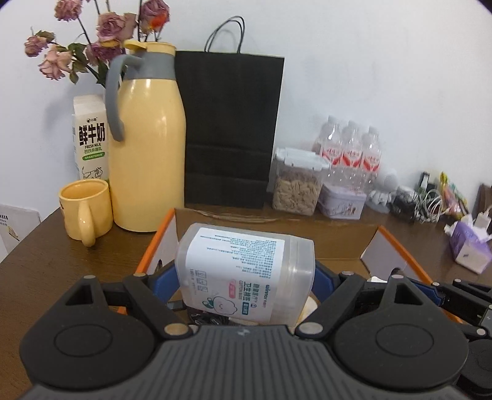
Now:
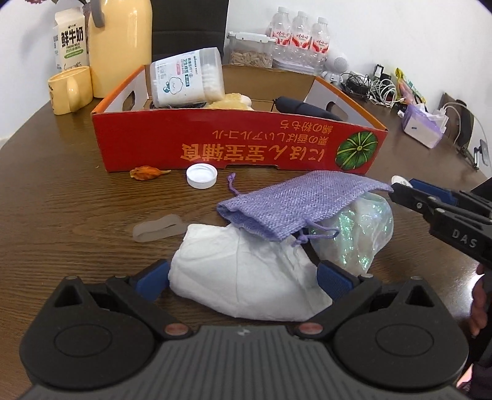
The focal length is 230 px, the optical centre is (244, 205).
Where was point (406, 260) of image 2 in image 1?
out of view
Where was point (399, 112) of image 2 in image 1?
[446, 229]
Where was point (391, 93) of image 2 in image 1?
[438, 206]
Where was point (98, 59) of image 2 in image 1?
[118, 181]
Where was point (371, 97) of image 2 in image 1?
[418, 213]
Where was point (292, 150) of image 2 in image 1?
hidden
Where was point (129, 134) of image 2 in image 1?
hidden
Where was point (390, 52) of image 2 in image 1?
[436, 155]
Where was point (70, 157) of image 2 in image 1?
hidden
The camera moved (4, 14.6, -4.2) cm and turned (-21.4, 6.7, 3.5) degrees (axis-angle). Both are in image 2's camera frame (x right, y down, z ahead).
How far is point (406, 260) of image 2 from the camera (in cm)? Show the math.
In image 1: out of view, so can't triangulate
Estimated depth ≈ 19.2 cm
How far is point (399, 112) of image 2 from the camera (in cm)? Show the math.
In image 1: (446, 229)
Lens distortion: too large to triangulate
Estimated depth ≈ 59.5 cm
